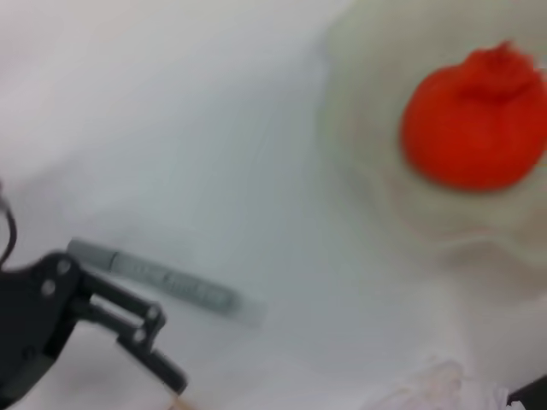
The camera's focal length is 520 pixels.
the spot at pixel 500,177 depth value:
29.7 cm.
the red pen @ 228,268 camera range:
Not in this picture.
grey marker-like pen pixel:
163,283
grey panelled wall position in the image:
Grey panelled wall not found.
